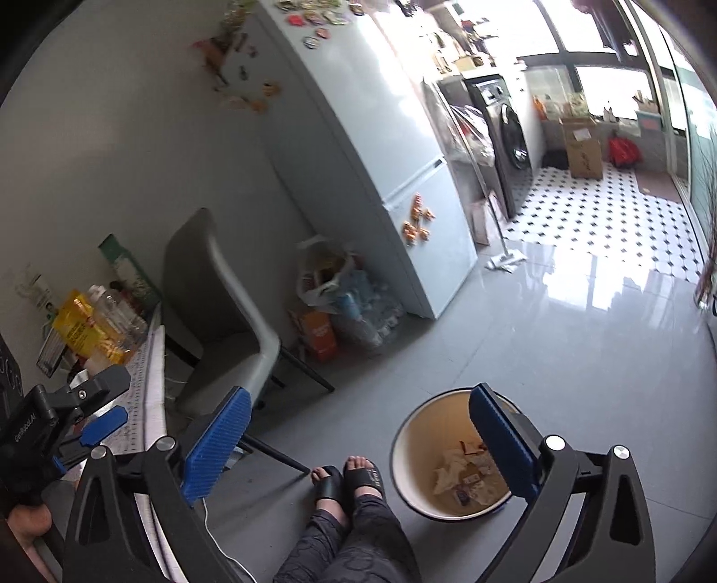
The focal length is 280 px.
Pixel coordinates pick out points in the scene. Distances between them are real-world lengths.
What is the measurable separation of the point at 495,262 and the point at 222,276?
119.6cm

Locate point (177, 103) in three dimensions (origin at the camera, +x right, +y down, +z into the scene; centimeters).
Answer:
(-76.3, -86.5, 72.6)

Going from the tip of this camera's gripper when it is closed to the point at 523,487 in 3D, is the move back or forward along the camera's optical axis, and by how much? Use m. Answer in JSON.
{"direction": "back", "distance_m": 0.070}

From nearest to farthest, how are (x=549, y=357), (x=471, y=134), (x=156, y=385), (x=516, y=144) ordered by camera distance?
(x=156, y=385)
(x=549, y=357)
(x=471, y=134)
(x=516, y=144)

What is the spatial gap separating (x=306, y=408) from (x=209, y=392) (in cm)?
46.3

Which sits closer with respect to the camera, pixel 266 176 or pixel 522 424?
pixel 522 424

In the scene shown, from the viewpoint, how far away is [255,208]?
1097mm

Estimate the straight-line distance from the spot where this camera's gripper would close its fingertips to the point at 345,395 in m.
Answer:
1.026

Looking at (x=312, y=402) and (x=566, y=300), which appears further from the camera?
(x=312, y=402)

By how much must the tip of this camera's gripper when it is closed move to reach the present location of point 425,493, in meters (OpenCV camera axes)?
(0.137, 0.345, 0.331)

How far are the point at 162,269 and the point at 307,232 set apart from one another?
2.270 feet

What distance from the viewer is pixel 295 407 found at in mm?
1167

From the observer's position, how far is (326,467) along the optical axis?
83.7cm

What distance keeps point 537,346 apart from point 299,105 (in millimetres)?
1159

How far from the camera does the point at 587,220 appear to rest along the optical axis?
3.636 ft

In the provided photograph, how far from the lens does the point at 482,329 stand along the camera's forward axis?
1.019 metres

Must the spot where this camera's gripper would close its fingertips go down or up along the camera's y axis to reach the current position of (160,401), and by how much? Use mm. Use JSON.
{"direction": "down", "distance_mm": 107}

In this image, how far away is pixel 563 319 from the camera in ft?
2.801

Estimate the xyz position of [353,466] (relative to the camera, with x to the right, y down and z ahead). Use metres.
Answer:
(-0.015, 0.500, 0.769)

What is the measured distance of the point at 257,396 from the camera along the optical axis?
0.761 meters

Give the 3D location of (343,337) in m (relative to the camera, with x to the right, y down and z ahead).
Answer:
(-0.072, 0.142, 1.305)

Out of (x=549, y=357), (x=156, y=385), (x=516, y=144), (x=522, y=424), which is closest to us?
(x=522, y=424)

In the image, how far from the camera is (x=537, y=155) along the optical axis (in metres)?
1.612

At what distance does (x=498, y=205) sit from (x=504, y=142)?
0.383 metres

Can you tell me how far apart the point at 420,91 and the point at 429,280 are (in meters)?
0.868

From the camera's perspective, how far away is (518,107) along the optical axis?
1.305 metres

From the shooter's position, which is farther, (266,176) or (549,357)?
(266,176)
